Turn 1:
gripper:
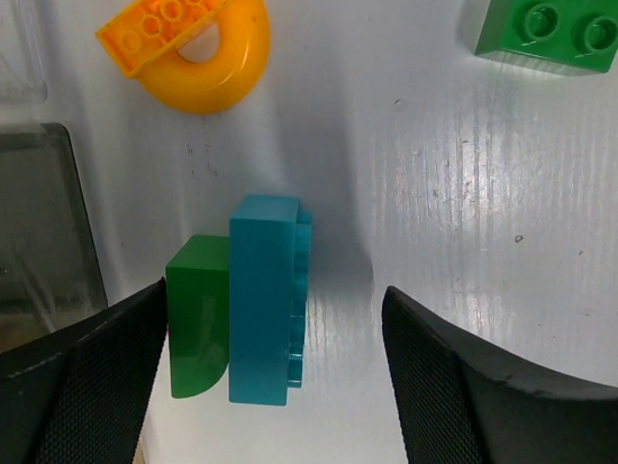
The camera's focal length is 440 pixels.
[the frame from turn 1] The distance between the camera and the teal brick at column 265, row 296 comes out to 129 millimeters.
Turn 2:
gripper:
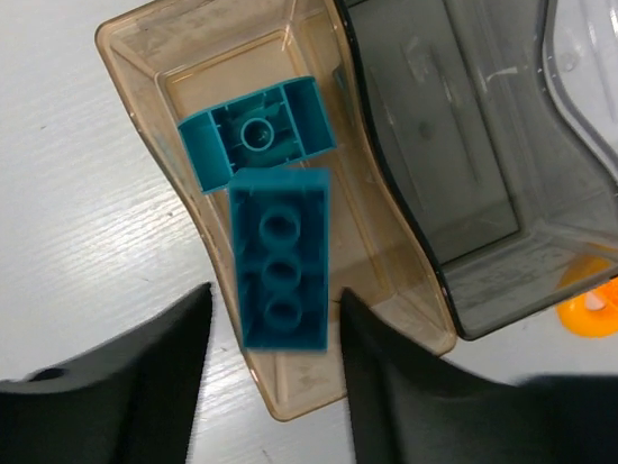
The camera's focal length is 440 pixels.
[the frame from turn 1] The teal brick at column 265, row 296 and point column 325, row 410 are 78 millimeters apart.
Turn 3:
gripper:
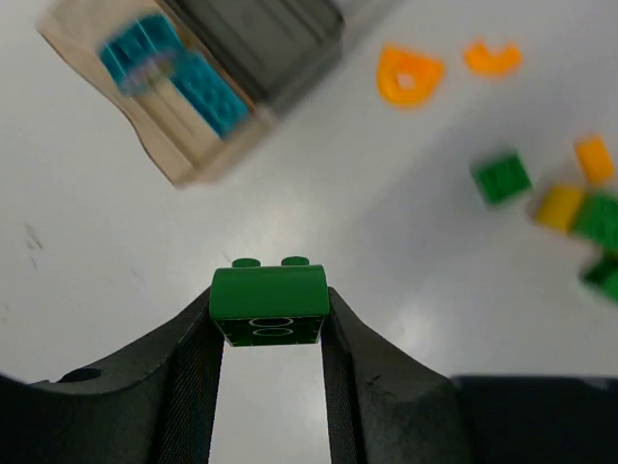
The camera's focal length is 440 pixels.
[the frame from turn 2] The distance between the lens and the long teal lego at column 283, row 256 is 133 millimeters.
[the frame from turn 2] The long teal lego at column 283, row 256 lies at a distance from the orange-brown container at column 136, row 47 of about 99 millimeters.
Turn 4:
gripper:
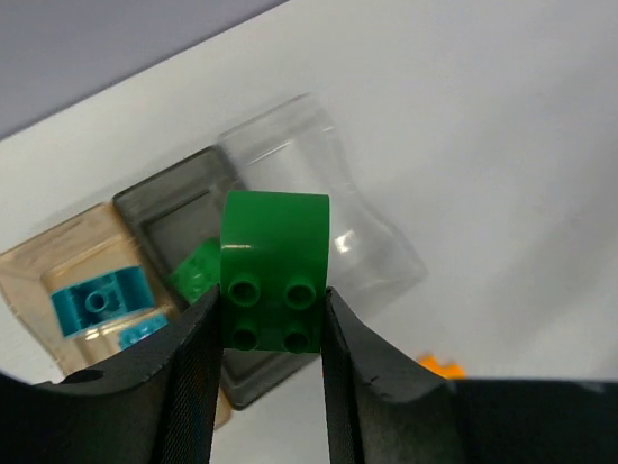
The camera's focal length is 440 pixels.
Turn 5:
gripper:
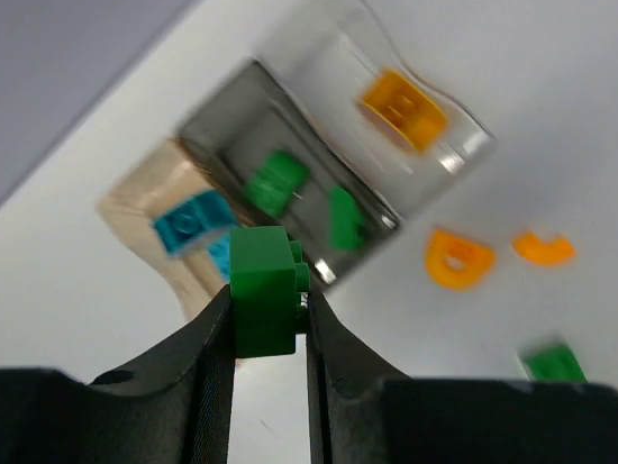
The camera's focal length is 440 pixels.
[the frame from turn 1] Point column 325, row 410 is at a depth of 181 millimeters.
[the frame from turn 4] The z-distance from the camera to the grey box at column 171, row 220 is 348 millimeters.
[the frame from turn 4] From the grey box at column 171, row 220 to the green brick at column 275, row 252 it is 244 millimeters.
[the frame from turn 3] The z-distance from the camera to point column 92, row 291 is 392 millimeters.
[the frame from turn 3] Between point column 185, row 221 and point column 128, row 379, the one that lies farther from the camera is point column 185, row 221.
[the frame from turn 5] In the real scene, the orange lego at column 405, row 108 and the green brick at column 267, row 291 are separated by 239 millimeters, point to point.
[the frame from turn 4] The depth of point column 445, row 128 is 423 millimeters.
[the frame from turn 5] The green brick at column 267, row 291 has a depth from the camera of 128 millimeters.
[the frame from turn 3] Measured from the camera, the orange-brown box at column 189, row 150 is 367 millimeters away.
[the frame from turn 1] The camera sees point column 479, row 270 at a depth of 161 millimeters.
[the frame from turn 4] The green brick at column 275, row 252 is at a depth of 126 millimeters.
